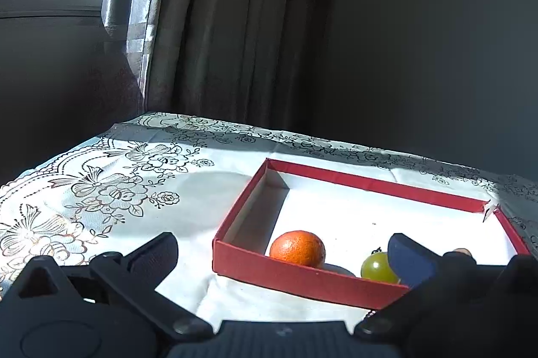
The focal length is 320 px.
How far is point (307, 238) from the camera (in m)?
0.233
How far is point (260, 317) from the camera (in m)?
0.207
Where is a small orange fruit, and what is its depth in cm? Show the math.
Position in the image: (295, 246)
Opposite edges: (273, 241), (325, 252)
Span in the image = sqrt((325 - 273)**2 + (252 - 241)**2) = 53 px
Real span ~ 3.9 cm
Distance from the camera = focal length * real span / span in the image = 320 * 3.9 / 53 = 23.5 cm
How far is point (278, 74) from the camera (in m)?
1.195
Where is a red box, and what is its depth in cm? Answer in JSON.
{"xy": [324, 200], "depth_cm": 38.3}
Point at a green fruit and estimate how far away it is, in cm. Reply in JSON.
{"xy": [376, 267], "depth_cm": 23.4}
